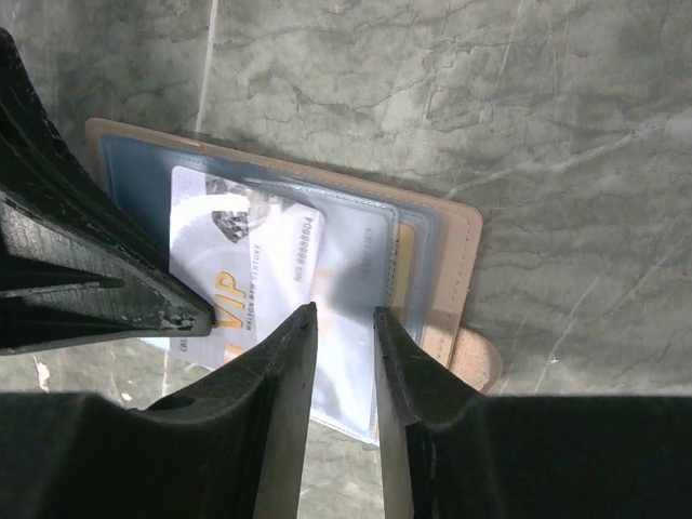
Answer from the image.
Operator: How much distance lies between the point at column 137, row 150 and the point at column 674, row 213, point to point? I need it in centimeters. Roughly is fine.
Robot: 18
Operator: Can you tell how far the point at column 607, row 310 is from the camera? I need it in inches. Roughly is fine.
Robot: 5
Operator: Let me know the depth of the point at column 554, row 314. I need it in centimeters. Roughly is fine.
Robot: 14
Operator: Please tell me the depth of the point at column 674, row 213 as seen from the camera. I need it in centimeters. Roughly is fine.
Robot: 11
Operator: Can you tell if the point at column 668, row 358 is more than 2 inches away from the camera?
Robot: yes
